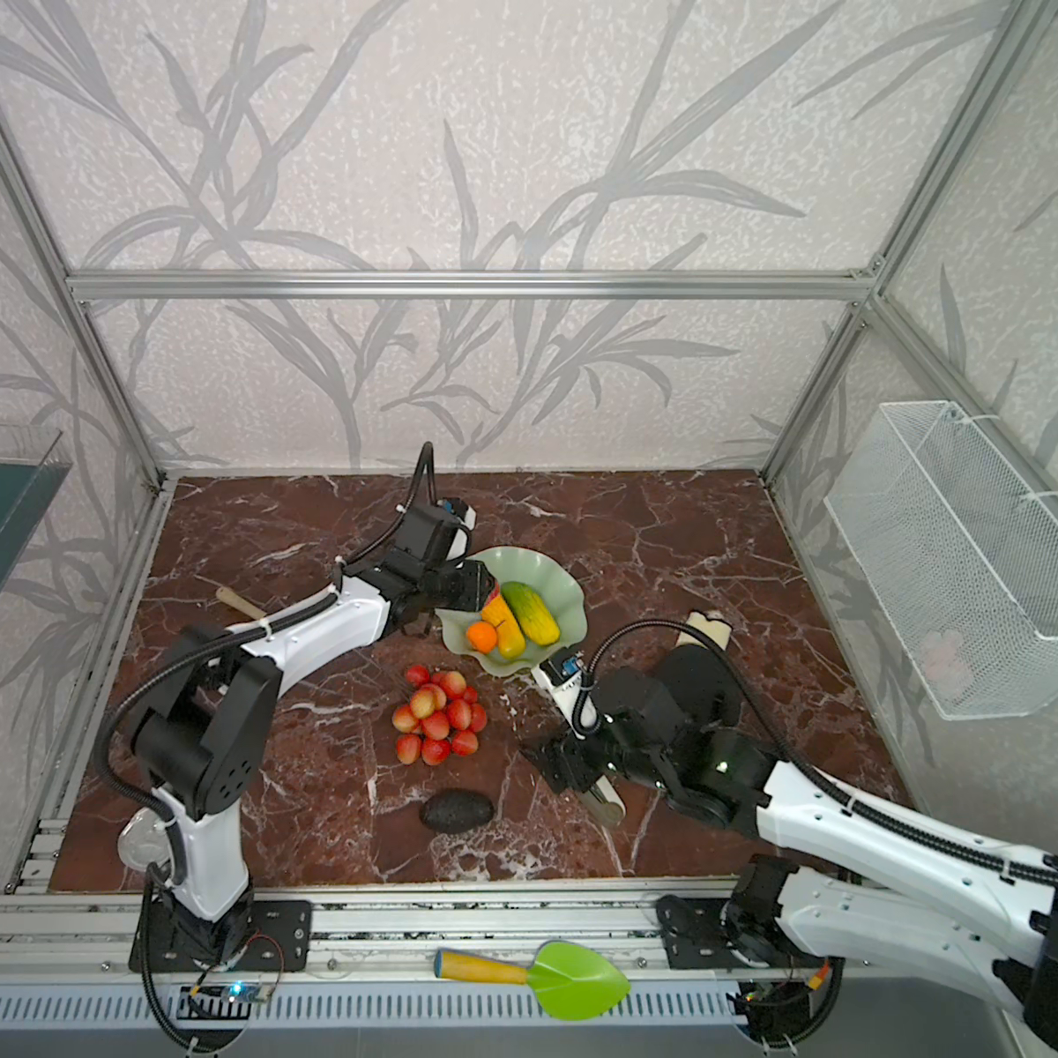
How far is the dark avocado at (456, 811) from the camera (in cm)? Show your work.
Edge pixels: (420, 811), (493, 811)
True span ≈ 9.3 cm
Span in the image = 493 − 420 = 73 px
Focal length ≈ 650 px
Distance from the camera = focal length × true span / span in the image = 650 × 9.3 / 73 = 82.8 cm
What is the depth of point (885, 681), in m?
0.987
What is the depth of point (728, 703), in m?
0.936
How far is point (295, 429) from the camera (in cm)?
120.0
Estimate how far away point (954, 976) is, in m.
0.508
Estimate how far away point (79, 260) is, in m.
0.941
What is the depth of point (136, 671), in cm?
97.6
